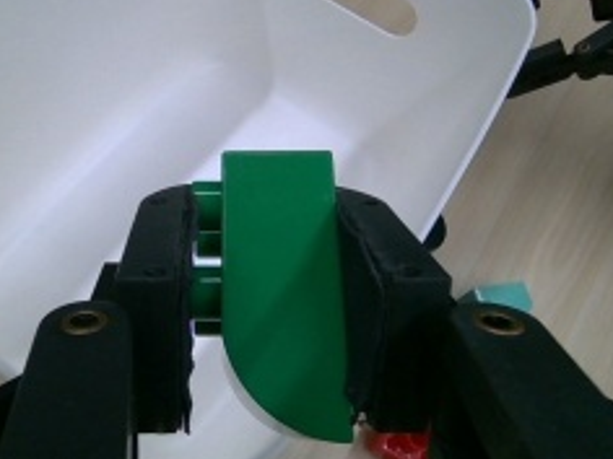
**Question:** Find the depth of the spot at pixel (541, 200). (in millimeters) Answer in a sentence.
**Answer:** The spot at pixel (541, 200) sits 406 mm from the camera.

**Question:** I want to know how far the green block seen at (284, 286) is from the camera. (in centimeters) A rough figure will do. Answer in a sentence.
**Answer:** The range from the camera to the green block seen at (284, 286) is 10 cm.

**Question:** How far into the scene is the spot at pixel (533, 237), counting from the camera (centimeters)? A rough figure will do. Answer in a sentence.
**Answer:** Seen from the camera, the spot at pixel (533, 237) lies at a depth of 39 cm.

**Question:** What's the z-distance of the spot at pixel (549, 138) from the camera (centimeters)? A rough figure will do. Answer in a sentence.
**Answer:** In camera coordinates, the spot at pixel (549, 138) has a depth of 43 cm.

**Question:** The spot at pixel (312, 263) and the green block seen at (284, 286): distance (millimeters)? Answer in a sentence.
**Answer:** A straight line from the spot at pixel (312, 263) to the green block seen at (284, 286) would be 6 mm long.

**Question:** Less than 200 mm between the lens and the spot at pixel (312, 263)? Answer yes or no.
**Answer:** Yes.

